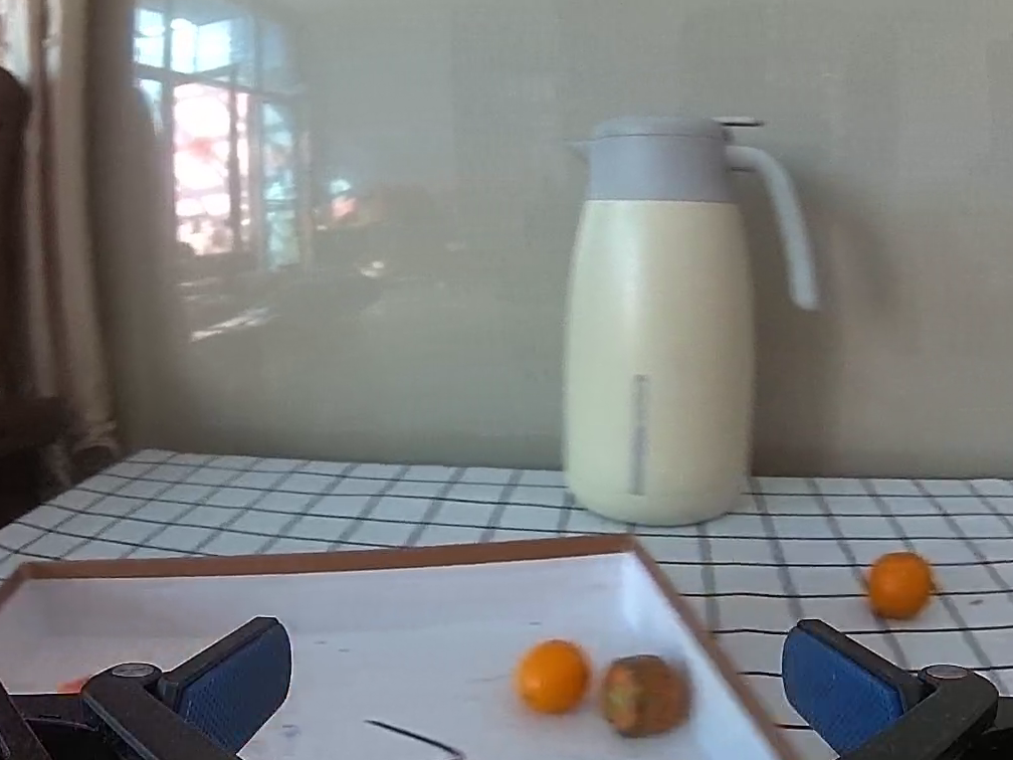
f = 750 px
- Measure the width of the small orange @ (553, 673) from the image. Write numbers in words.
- Three centimetres
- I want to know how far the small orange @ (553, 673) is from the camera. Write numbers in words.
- Thirty-one centimetres
